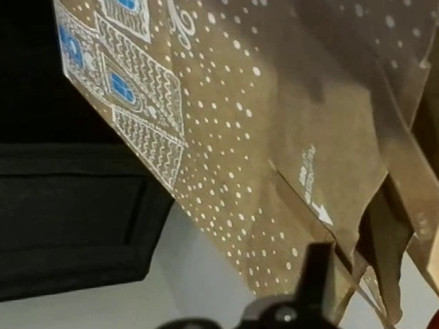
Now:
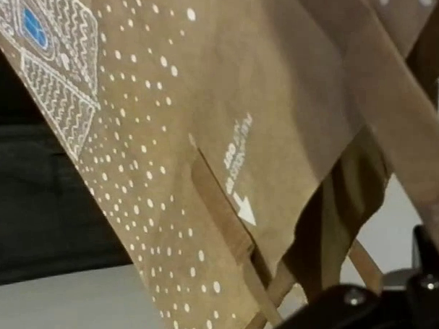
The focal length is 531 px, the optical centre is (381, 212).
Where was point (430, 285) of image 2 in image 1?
on the gripper
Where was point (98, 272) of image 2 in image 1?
out of view
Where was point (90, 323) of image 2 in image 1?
out of view
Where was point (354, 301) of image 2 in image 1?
on the gripper
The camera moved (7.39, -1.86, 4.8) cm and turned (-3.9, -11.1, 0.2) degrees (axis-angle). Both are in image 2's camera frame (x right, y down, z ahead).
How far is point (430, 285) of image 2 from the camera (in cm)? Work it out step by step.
In image 1: it moves with the camera, so can't triangulate
Depth ≈ 12.6 cm
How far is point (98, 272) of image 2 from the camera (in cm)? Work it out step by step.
In image 1: out of view, so can't triangulate
Depth ≈ 134.8 cm
